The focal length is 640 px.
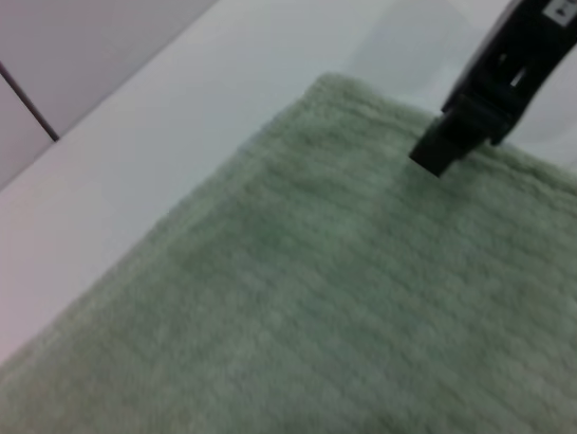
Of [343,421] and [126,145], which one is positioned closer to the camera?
[343,421]

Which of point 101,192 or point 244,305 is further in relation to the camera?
point 101,192

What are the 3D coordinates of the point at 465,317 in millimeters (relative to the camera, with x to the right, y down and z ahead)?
(76, 43, 276)

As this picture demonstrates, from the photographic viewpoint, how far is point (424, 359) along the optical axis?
270 mm

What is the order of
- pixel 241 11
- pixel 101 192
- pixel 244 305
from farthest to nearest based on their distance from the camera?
pixel 241 11, pixel 101 192, pixel 244 305

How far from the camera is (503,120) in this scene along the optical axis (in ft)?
0.863

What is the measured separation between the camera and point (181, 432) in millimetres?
274

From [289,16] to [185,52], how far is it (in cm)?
7.4

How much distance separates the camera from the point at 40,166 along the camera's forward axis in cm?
40.4

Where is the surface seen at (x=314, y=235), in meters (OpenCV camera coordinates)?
(0.013, 0.009, 0.317)

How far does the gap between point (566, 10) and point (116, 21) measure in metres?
0.273

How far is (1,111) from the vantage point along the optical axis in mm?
382

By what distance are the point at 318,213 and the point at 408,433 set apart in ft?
0.379

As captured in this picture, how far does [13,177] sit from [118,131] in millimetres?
72

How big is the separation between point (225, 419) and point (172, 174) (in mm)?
153

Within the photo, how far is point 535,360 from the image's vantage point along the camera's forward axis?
10.25 inches

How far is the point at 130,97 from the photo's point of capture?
423 mm

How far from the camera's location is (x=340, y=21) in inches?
16.31

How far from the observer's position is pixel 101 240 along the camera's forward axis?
0.354m

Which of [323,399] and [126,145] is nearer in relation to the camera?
[323,399]

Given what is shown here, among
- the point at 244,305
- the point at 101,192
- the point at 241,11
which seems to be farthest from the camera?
the point at 241,11

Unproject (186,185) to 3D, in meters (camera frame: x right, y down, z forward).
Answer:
(-0.057, -0.018, 0.363)

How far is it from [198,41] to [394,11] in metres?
0.133
